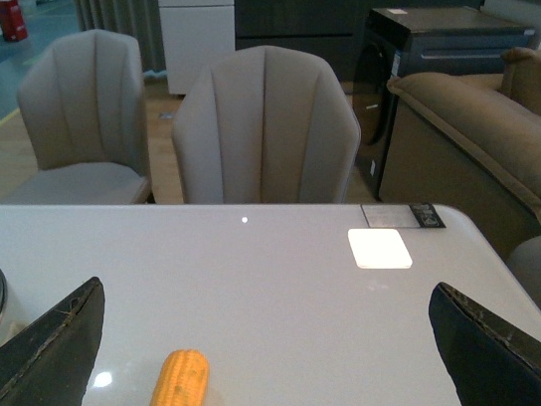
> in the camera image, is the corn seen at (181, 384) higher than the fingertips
no
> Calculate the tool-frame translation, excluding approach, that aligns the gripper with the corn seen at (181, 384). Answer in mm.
60 millimeters left and 277 millimeters down
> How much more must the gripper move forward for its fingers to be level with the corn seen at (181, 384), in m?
~0.172 meters
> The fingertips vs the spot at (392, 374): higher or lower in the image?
higher
